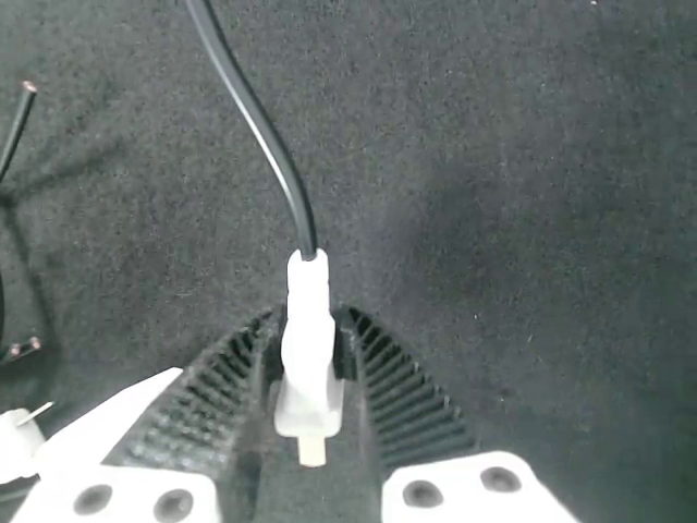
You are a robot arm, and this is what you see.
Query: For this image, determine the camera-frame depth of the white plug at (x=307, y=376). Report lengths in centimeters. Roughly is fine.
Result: About 12 centimetres
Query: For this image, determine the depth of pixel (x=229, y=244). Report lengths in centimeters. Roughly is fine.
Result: About 18 centimetres
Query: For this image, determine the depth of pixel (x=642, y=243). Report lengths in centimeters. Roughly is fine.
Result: About 17 centimetres
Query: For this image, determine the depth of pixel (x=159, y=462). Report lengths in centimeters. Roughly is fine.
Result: About 8 centimetres
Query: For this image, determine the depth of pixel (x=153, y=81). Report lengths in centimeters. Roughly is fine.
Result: About 18 centimetres
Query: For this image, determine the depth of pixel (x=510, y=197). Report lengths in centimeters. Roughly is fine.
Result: About 17 centimetres
